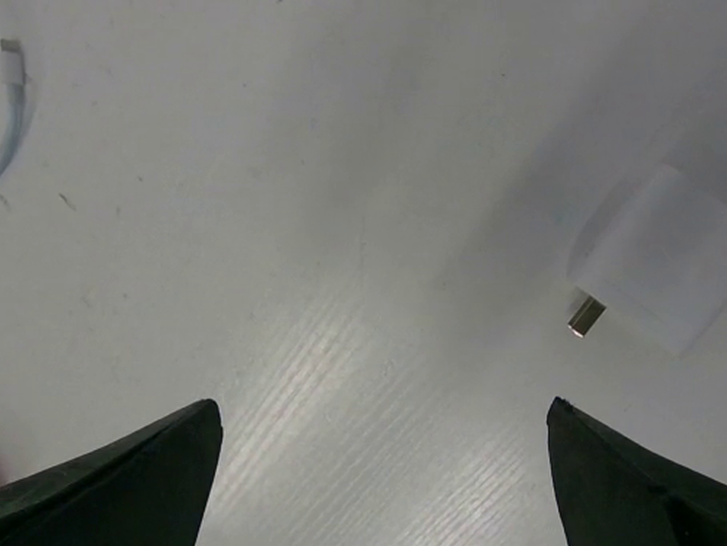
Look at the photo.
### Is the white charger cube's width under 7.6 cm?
Yep.

